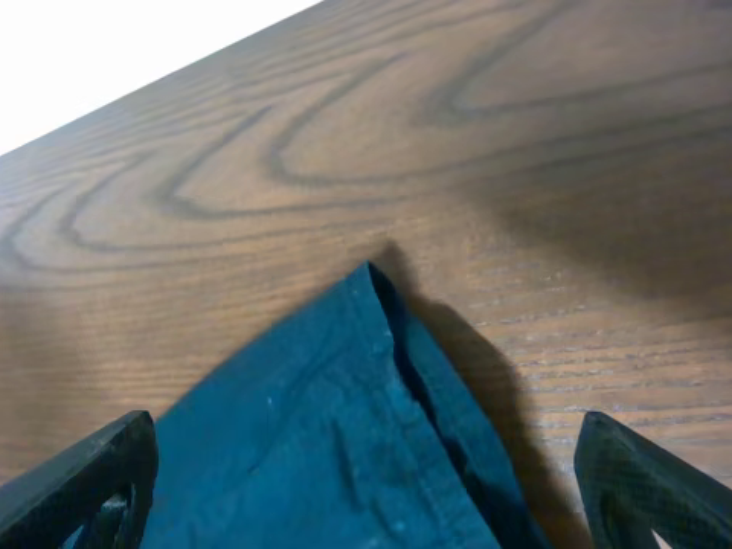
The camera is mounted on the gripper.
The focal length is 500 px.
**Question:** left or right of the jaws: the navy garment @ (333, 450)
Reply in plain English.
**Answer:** The navy garment @ (333, 450) is positioned to the gripper's left.

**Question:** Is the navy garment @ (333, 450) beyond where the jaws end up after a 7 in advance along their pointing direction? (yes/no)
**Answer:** No

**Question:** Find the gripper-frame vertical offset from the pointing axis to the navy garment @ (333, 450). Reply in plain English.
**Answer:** The up/down offset of the navy garment @ (333, 450) from the tool axis, in the tool frame, is 4.2 in down.

